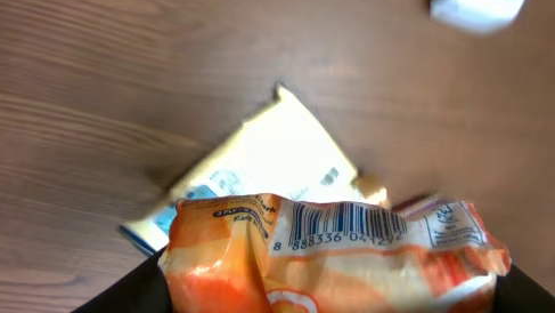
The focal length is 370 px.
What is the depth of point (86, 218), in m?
0.370
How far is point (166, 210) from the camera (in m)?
0.340
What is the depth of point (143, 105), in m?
0.379
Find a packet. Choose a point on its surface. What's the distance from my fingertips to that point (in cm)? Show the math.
Where the fingertips would meet: pixel (316, 248), depth ≈ 9.5 cm
Packet: pixel (271, 258), depth ≈ 7.1 cm
Ahead = object depth − fingertip depth = 7.1 − 9.5 = -2.4 cm
Right of the fingertips ≈ -0.8 cm
Down from the fingertips ≈ -0.7 cm
Total distance = √(ahead² + right² + down²) = √((-2.4)² + (-0.8)² + (-0.7)²) = 2.6 cm
